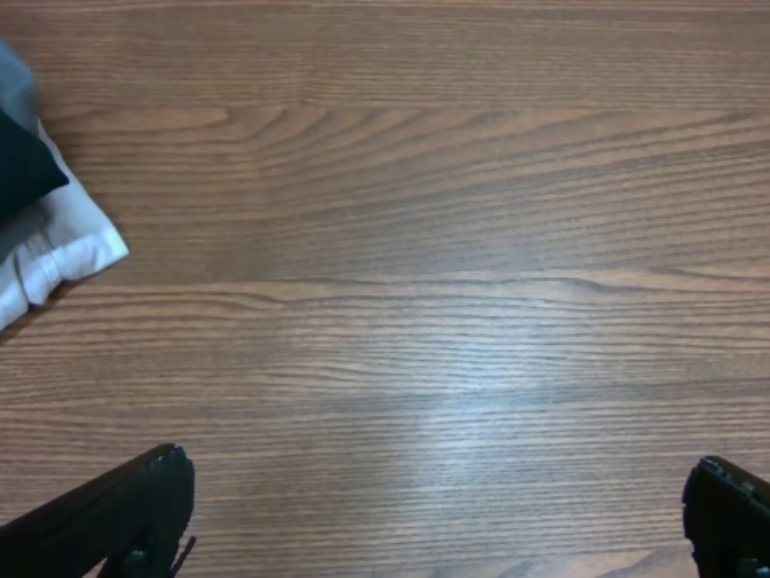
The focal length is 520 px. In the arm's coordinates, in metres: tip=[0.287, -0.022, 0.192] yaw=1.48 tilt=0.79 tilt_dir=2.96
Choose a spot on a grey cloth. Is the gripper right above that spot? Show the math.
Grey cloth: at (4, 69)
Spot straight below the gripper: (406, 469)
Offset right in the image ≈ -0.211 m
Offset up in the image ≈ 0.188 m
Image right, in the arm's axes = (cos(yaw), sin(yaw)) = (cos(1.48), sin(1.48)) = (0.091, 0.996)
Image up, in the arm's axes = (-sin(yaw), cos(yaw)) = (-0.996, 0.091)
Move = offset right · image right + offset up · image up = -0.211 · (0.091, 0.996) + 0.188 · (-0.996, 0.091) = (-0.206, -0.193) m
Goal = tip + move = (0.287, -0.022) + (-0.206, -0.193) = (0.081, -0.215) m
Distance to move = √((-0.206)² + (-0.193)²) = 0.282 m
Lined up (within 0.02 m)? 0.282 ≥ 0.02, so no
